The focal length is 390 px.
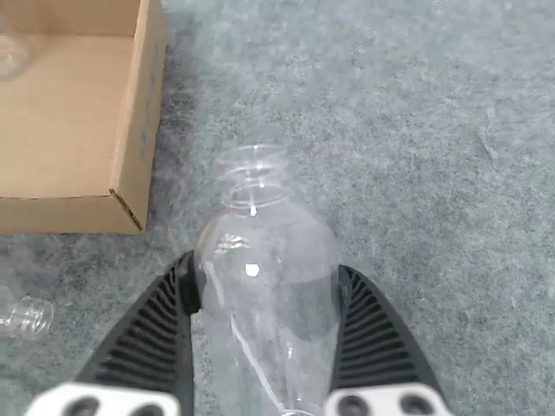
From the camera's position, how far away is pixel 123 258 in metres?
0.229

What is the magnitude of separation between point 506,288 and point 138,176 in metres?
0.228

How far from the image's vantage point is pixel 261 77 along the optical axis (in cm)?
29.3

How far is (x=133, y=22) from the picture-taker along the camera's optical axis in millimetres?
282

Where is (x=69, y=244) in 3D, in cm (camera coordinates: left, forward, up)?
(12.6, 23.0, -2.1)

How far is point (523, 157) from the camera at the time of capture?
282 millimetres

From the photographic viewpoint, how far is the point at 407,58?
0.313 meters

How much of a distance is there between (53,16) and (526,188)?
351mm

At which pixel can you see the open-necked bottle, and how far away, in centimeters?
(260,260), 12.6 centimeters

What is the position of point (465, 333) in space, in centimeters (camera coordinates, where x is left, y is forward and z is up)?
(-10.4, 22.7, -7.2)

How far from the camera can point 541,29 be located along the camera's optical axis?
34.2 centimetres

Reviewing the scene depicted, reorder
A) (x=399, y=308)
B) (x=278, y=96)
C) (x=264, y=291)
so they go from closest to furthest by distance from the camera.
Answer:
1. (x=264, y=291)
2. (x=399, y=308)
3. (x=278, y=96)

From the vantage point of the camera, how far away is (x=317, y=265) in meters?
0.128

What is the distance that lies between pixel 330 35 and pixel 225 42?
8.5 centimetres

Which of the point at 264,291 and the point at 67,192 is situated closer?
the point at 264,291

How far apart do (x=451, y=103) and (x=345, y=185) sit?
0.369ft

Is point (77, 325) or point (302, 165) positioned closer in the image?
point (77, 325)

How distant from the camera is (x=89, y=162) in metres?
0.252
